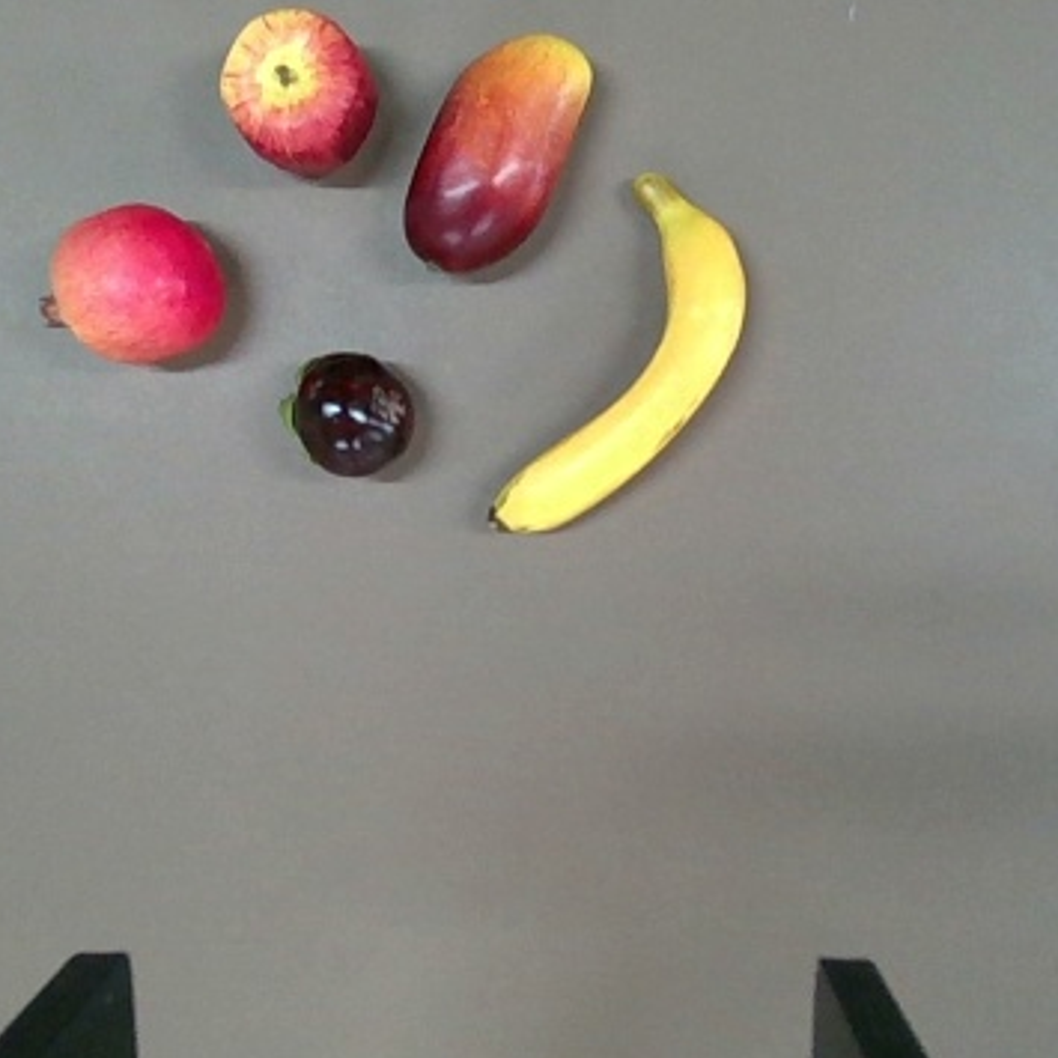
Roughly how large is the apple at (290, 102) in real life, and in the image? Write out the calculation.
Real size: about 6.6 cm
Edge pixels: (248, 144), (350, 43)
Apparent size = sqrt((350 - 248)^2 + (144 - 43)^2) = 144 px
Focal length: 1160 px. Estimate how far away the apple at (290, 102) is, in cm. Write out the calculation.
Distance from the camera = focal length * real size / apparent size = 1160 * 6.6 / 144 = 53.2 cm
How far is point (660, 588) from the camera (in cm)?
61.2
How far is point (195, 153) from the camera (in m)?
0.591
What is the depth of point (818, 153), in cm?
58.1
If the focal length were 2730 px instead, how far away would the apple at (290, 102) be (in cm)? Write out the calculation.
Distance from the camera = focal length * real size / apparent size = 2730 * 6.6 / 144 = 125.1 cm
